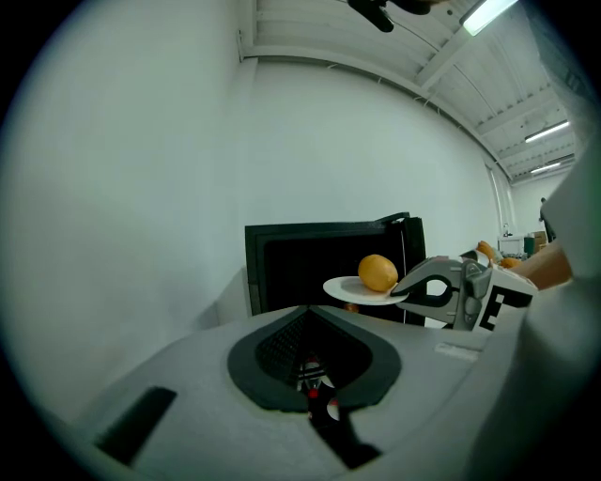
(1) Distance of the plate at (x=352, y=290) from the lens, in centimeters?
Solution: approximately 23.3 centimeters
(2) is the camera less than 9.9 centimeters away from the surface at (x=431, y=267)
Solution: no
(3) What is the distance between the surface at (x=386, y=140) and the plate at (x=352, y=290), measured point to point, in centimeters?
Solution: approximately 118.1 centimeters
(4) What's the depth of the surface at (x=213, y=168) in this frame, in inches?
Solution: approximately 22.9 inches
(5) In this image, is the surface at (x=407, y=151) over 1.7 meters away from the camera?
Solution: no
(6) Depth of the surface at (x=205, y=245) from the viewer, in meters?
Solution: approximately 0.537 meters
